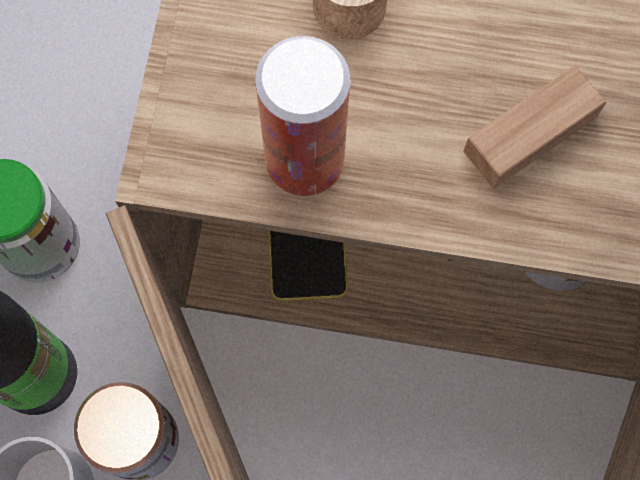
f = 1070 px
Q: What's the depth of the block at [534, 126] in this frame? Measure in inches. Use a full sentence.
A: The camera sees the block at [534, 126] at a depth of 27.7 inches.
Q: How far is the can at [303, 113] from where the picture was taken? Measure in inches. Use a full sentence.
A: From the lens, the can at [303, 113] is about 23.2 inches away.
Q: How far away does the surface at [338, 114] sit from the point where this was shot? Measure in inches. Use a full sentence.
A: From where the picture was taken, the surface at [338, 114] is about 23.8 inches away.
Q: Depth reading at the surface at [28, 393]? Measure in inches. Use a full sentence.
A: The depth of the surface at [28, 393] is 35.2 inches.
